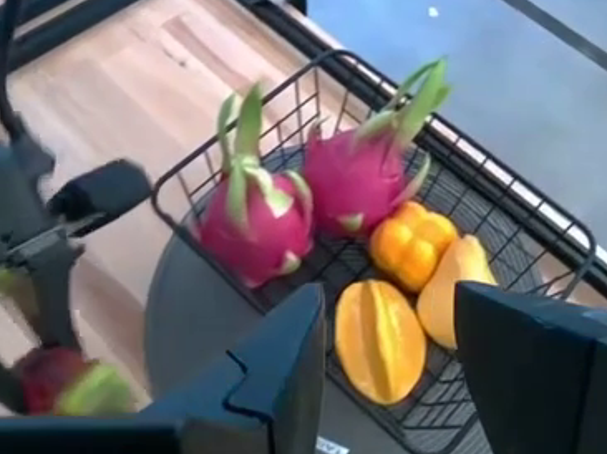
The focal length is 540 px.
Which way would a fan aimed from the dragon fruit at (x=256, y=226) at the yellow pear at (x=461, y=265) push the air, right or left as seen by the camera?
Right
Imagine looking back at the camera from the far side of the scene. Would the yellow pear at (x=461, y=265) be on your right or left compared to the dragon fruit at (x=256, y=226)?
Left
